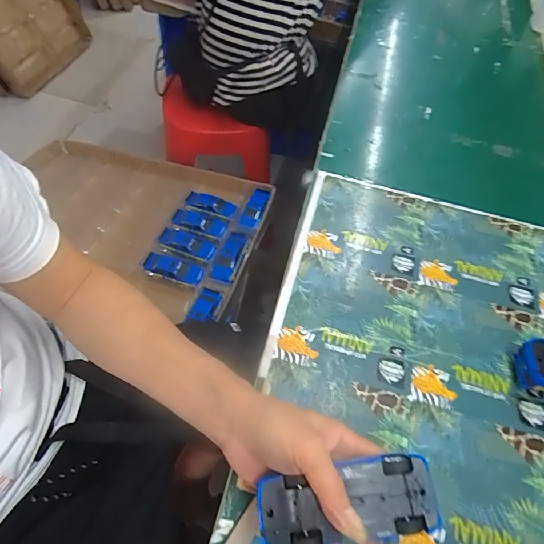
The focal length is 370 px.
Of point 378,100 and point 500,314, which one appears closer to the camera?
point 500,314

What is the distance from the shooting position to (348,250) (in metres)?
0.470

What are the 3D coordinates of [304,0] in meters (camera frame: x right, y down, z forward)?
(0.069, -0.585, 0.800)

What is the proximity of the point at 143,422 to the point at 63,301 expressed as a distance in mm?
207

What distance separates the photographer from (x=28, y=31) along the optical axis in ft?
5.521

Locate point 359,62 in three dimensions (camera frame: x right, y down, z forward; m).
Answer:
(0.165, -0.395, 0.701)

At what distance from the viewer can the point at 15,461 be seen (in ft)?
1.184

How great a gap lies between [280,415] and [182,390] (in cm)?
9.5

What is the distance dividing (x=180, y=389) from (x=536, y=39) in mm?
1018

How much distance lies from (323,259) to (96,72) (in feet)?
6.469

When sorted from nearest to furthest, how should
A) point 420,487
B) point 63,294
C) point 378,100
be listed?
point 420,487 → point 63,294 → point 378,100

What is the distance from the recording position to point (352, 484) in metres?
0.274

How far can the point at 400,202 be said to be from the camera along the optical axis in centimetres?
52.0

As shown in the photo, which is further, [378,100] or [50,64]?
[50,64]

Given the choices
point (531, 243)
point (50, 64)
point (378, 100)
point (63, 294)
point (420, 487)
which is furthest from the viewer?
point (50, 64)

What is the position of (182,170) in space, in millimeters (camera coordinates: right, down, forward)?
(-241, -274, 1000)

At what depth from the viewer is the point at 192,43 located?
127.8cm

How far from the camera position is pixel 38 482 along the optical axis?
40.6cm

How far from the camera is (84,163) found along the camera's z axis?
1.047m

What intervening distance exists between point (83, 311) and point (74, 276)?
0.037 m

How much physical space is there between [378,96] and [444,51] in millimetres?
226

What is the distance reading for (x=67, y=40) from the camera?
1.805 meters
